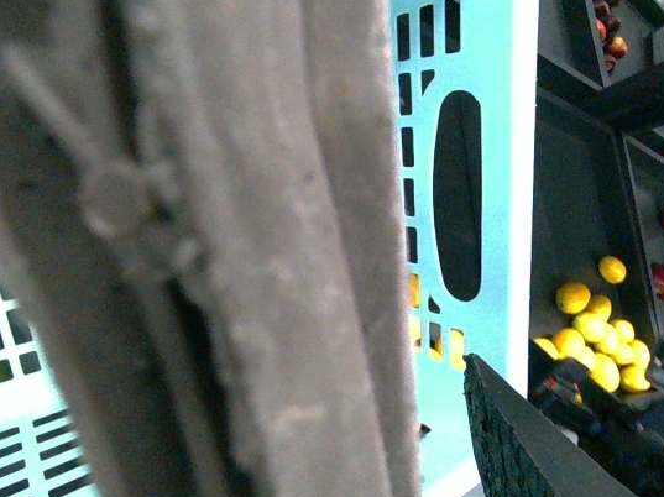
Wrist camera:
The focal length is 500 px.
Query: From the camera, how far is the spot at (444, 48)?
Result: approximately 249 millimetres
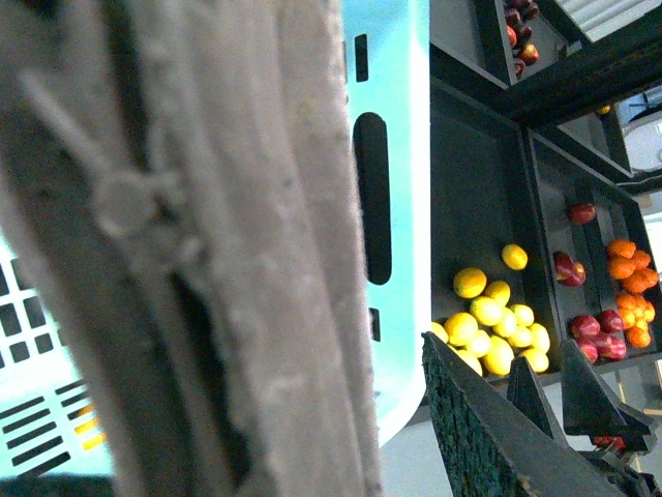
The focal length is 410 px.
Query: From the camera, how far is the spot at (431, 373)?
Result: approximately 93 millimetres
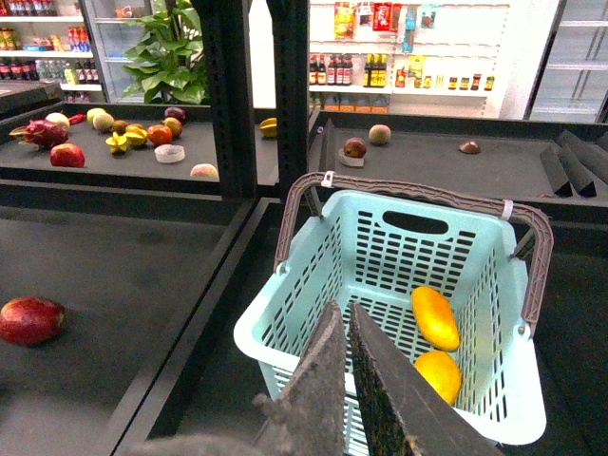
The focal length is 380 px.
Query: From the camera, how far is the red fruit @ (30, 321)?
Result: approximately 578 millimetres
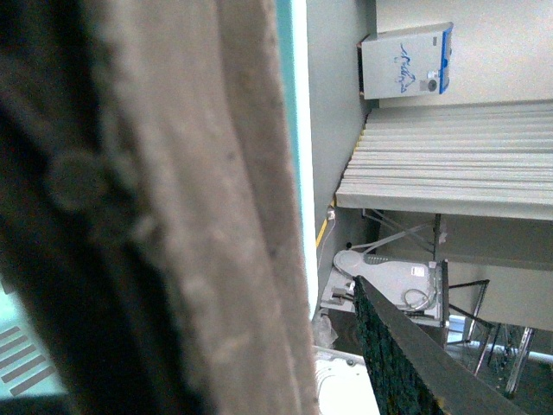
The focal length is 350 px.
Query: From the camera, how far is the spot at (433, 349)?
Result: approximately 70 millimetres
